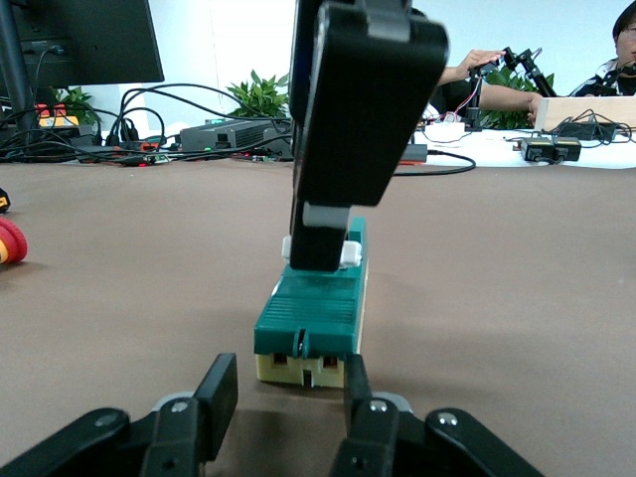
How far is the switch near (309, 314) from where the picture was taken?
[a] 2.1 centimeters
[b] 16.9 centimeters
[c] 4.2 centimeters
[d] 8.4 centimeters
[b] 16.9 centimeters
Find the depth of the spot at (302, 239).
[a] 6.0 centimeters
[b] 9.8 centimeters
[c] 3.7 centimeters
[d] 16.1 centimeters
[d] 16.1 centimeters
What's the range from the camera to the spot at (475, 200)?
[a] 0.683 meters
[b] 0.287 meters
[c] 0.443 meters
[c] 0.443 meters
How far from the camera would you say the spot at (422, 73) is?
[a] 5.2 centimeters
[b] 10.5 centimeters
[b] 10.5 centimeters
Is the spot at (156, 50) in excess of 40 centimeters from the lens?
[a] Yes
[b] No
[a] Yes
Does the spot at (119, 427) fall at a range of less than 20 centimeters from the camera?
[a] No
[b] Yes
[b] Yes
